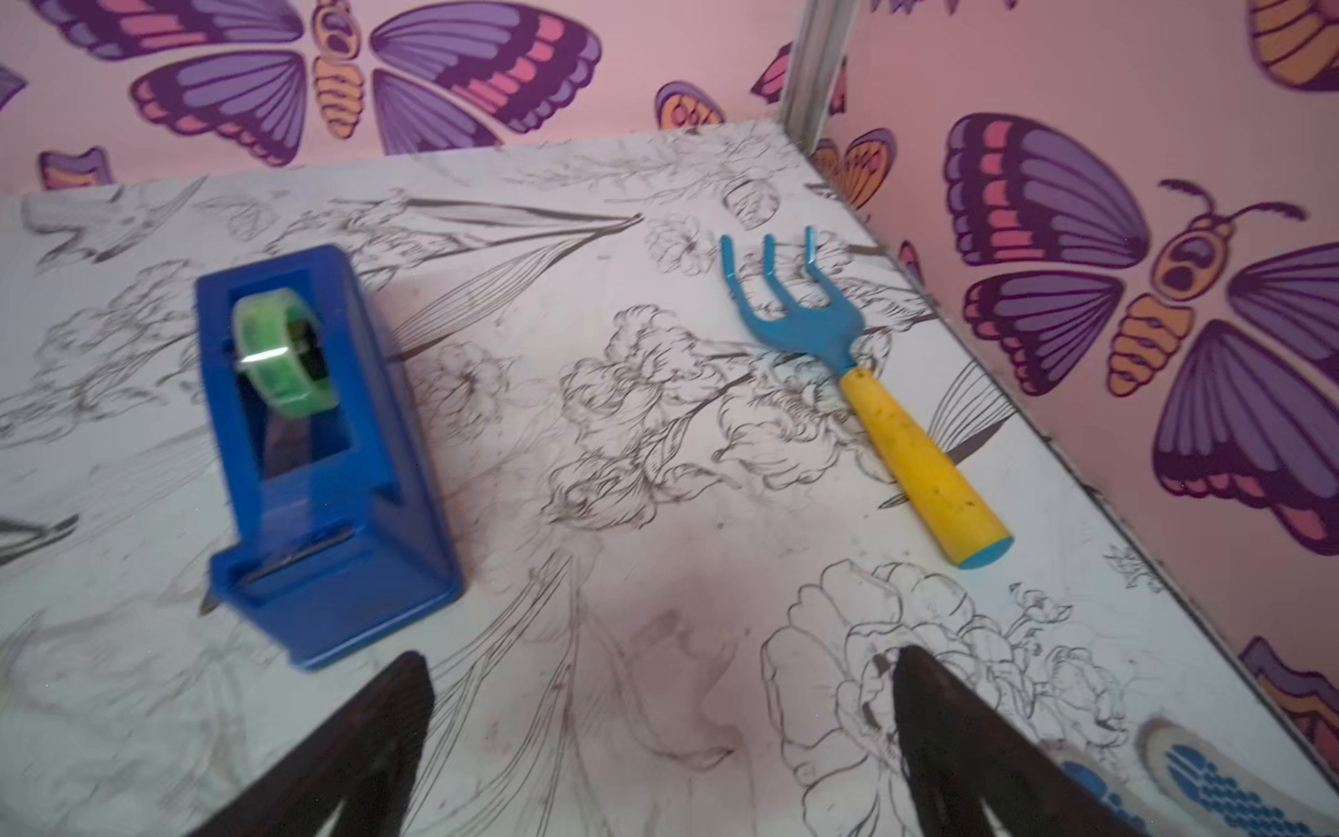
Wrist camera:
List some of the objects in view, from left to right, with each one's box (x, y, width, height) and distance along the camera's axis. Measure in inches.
- blue tape dispenser: [196, 246, 268, 423], 5.6 in
- toy garden fork: [721, 227, 292, 341], 7.7 in

